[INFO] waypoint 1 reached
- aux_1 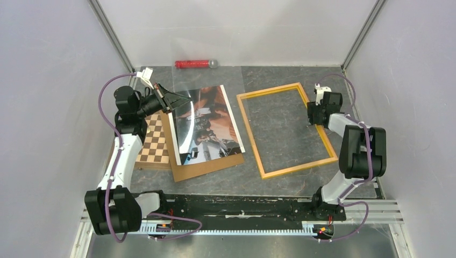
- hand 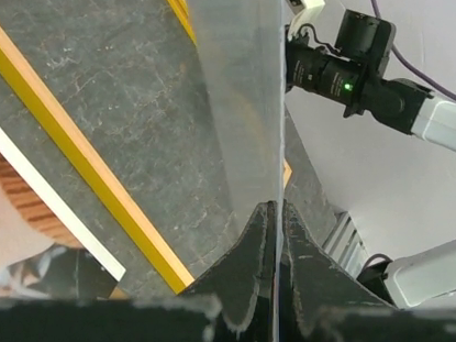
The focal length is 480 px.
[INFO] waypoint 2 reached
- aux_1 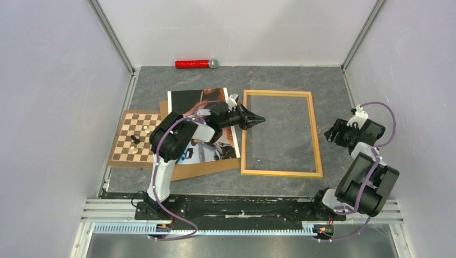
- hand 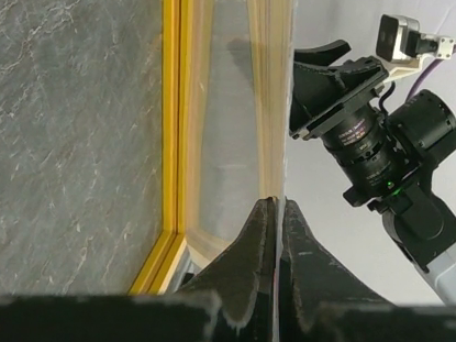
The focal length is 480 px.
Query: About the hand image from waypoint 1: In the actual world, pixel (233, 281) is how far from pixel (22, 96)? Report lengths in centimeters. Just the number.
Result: 42.0
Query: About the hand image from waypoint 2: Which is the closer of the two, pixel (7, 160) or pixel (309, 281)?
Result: pixel (309, 281)
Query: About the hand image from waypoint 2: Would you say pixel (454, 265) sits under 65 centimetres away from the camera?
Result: yes
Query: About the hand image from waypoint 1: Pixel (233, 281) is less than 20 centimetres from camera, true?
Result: yes
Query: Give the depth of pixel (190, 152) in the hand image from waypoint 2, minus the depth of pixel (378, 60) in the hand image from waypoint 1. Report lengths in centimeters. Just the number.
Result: -16.1
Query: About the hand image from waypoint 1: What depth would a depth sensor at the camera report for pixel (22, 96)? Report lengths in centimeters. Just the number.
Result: 45.1
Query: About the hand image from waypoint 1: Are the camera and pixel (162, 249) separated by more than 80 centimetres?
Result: no
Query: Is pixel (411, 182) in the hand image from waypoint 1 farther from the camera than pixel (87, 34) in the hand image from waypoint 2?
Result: yes
